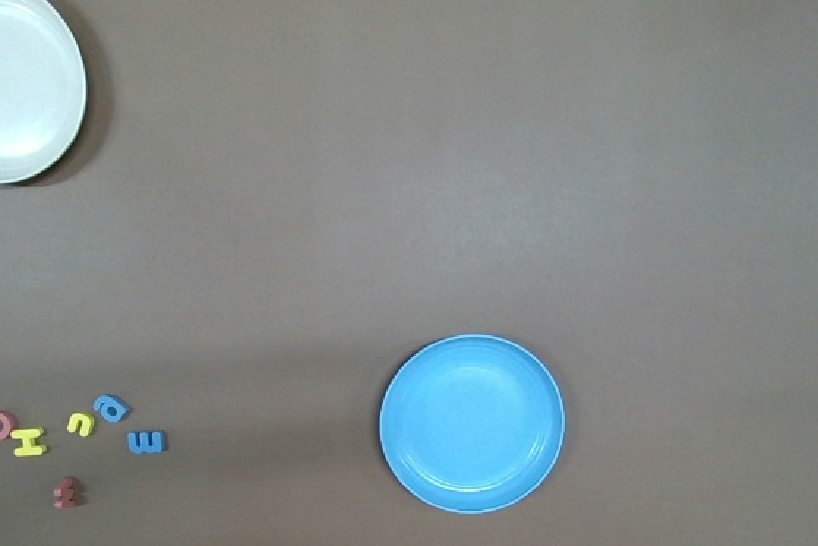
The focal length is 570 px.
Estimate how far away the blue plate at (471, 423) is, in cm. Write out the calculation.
Actual size ≈ 19.6 cm
Edge pixels: (381, 424), (564, 424)
Apparent size = 564 - 381 = 183 px
Depth = focal length · actual size / apparent size = 570 · 19.6 / 183 = 61.0 cm
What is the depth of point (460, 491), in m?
0.627
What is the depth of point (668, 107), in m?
0.582
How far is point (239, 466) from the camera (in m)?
0.633
